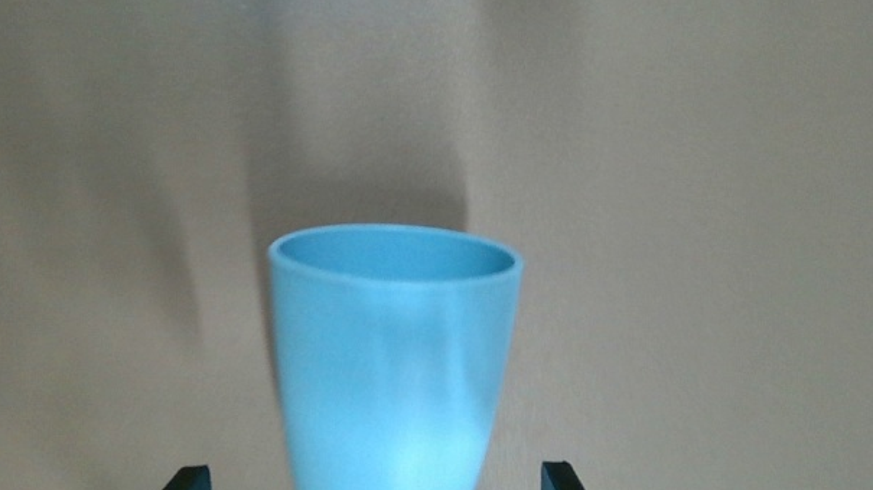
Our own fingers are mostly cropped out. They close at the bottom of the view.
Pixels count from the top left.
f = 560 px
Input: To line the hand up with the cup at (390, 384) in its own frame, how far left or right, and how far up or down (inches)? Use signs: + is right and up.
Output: 0.1, 0.9
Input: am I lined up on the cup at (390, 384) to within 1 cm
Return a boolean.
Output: False
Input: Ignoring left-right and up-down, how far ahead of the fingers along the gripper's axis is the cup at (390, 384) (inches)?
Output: 0.5
